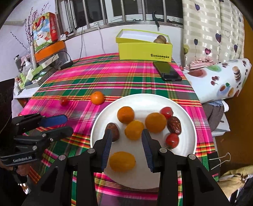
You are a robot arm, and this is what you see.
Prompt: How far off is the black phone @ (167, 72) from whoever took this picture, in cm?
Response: 33.9 cm.

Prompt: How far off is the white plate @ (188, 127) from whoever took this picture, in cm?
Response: 16.1 cm.

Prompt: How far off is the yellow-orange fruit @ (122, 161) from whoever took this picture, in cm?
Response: 12.2 cm.

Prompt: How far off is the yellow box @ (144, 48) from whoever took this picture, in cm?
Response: 42.1 cm.

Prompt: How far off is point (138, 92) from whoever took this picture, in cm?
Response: 28.0 cm.

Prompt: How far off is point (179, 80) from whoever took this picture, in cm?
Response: 30.5 cm.

